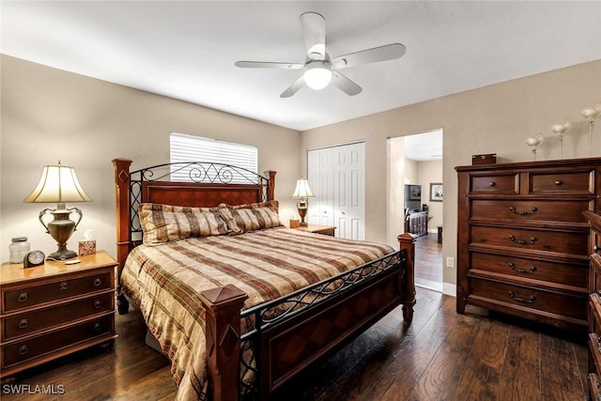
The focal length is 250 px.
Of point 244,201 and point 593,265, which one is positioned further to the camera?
point 244,201

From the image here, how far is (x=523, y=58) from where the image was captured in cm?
238

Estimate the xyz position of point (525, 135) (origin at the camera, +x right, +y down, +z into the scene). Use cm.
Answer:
(243, -70, 275)

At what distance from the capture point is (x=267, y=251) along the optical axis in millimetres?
2271

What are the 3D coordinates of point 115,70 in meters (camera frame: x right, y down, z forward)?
(-1.89, -1.32, 2.60)

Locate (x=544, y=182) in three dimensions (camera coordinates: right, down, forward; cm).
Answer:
(217, -16, 227)

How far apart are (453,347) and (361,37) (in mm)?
2638

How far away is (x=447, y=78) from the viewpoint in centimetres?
278

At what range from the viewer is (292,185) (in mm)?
4938

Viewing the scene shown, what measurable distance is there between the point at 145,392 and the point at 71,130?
2586 millimetres

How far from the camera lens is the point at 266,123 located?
446 centimetres

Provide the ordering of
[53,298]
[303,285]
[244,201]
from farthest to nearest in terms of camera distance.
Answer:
[244,201] > [53,298] > [303,285]

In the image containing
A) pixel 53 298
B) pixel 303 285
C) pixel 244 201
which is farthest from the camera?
pixel 244 201

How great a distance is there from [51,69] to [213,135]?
5.73ft

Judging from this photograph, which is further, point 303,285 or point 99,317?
point 99,317

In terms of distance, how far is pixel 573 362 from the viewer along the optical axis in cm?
190

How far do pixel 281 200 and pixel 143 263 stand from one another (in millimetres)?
2781

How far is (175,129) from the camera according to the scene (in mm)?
3367

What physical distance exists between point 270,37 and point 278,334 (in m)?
2.15

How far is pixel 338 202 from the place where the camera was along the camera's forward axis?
14.9ft

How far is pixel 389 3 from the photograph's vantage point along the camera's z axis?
5.56ft

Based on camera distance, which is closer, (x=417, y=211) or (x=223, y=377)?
(x=223, y=377)

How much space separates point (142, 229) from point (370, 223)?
10.3 ft
